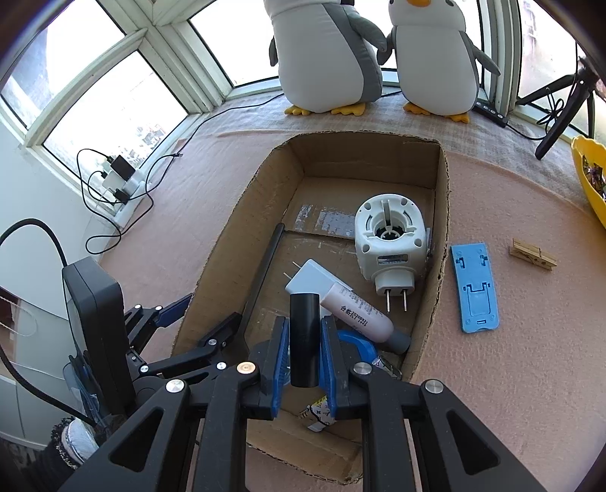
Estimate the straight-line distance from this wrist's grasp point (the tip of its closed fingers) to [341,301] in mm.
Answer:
36

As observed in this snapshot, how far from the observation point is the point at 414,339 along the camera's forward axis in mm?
138

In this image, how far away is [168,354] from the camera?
0.241 m

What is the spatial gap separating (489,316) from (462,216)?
10.2 cm

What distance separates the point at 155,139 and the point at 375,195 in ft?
2.136

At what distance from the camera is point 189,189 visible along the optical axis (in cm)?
37.8

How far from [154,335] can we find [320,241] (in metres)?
0.253

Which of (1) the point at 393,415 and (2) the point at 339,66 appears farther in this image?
(2) the point at 339,66

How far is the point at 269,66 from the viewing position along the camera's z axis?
431 mm

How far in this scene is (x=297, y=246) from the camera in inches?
9.24

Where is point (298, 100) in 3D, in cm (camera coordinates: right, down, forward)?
(-1.0, -28.1, 33.3)

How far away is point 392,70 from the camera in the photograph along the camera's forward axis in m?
0.316

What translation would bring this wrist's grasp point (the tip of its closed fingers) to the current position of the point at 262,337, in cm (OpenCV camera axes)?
(-3.9, 3.1, 7.6)

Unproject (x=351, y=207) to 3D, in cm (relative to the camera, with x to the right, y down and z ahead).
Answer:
(4.8, -5.6, 23.0)

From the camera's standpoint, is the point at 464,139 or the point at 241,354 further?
the point at 464,139

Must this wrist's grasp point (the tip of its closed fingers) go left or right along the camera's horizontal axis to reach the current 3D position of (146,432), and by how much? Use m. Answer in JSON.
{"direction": "left", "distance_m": 0.049}

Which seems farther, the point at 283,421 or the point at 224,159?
the point at 224,159

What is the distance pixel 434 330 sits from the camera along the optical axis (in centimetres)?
16.3

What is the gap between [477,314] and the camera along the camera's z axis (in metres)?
0.149

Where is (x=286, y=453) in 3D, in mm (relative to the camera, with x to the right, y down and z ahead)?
(-11, 119, 110)

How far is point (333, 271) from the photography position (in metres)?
0.210

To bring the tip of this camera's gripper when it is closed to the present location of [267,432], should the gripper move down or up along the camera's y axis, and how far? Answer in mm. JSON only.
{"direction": "down", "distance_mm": 82}

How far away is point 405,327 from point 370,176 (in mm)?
158

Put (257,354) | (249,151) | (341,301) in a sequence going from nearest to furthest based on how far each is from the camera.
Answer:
(257,354), (341,301), (249,151)

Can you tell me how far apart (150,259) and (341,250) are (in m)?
0.317

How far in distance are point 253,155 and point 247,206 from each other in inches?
7.14

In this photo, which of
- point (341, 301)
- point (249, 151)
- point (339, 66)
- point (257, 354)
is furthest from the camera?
point (249, 151)
